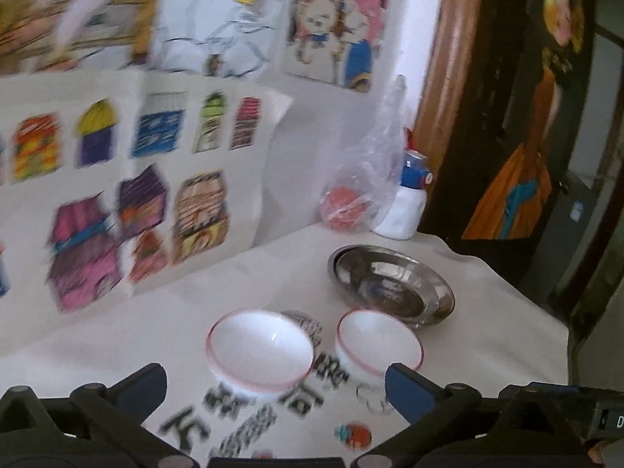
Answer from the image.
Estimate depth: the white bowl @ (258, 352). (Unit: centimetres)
29 cm
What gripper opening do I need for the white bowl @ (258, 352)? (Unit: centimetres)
9 cm
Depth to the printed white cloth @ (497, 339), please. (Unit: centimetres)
38 cm
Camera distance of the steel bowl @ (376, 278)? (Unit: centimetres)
44 cm
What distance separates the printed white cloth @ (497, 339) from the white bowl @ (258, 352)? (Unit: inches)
13 in
